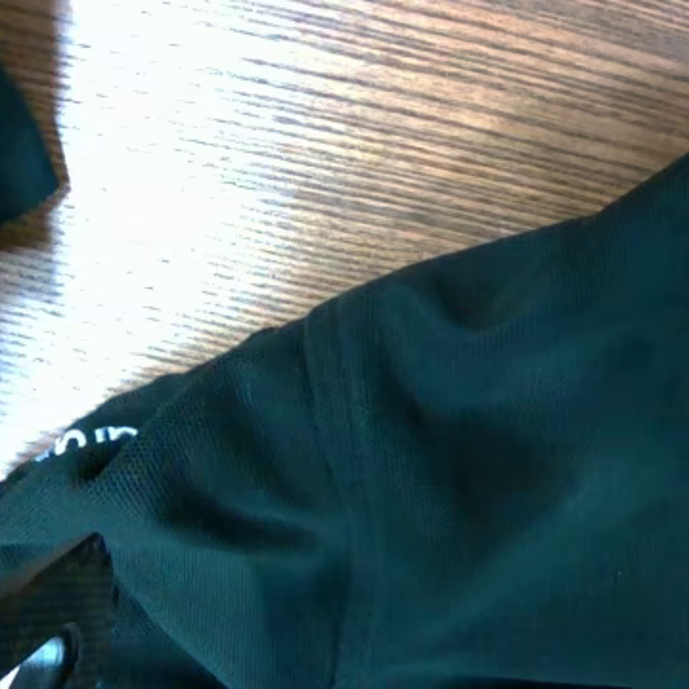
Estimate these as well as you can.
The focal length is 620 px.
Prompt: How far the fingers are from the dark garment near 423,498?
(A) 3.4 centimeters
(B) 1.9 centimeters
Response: (A) 3.4 centimeters

